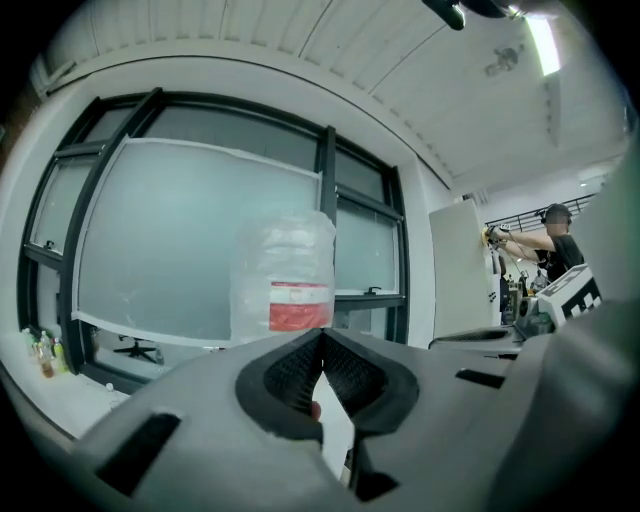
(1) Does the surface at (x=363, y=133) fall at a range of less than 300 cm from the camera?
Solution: yes
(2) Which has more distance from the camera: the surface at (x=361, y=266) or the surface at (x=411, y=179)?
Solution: surface at (x=411, y=179)
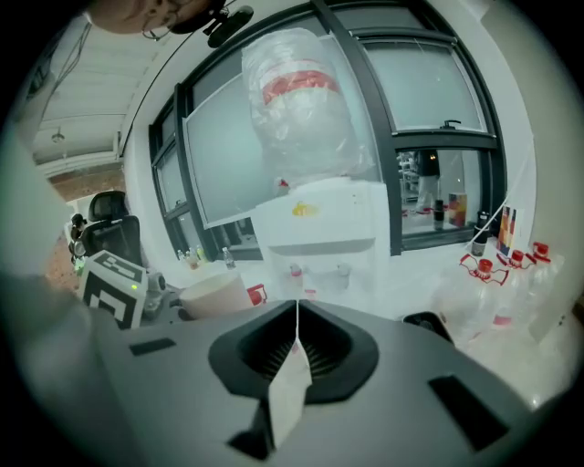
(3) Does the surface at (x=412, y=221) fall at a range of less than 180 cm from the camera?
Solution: yes
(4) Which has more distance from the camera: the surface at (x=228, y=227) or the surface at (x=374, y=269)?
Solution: surface at (x=228, y=227)
